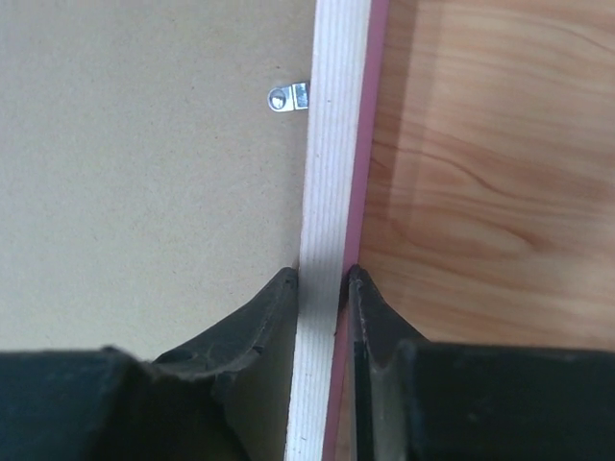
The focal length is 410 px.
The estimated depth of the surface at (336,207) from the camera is 136 mm.
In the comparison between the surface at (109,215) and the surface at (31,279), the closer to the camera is the surface at (109,215).
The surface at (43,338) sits 243 mm from the camera.
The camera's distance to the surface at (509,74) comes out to 114 mm.
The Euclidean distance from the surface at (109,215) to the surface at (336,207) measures 113 mm.
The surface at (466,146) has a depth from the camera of 124 mm.
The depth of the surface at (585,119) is 110 mm.
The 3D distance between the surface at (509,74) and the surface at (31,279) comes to 246 mm.
